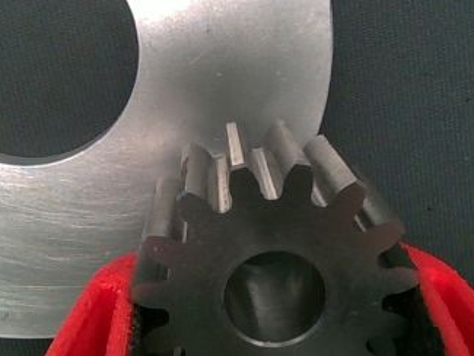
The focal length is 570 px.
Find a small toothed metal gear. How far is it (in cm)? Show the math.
Pixel: (267, 248)
Edges: (145, 236), (382, 304)
Apparent size = √((382 − 145)² + (304 − 236)²) = 247 px
Physical size ≈ 3.5 cm
Distance = focal length × physical size / apparent size = 570 × 3.5 / 247 = 8.1 cm
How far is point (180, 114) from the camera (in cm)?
12.5
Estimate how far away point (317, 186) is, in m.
0.083
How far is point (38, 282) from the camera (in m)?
0.131
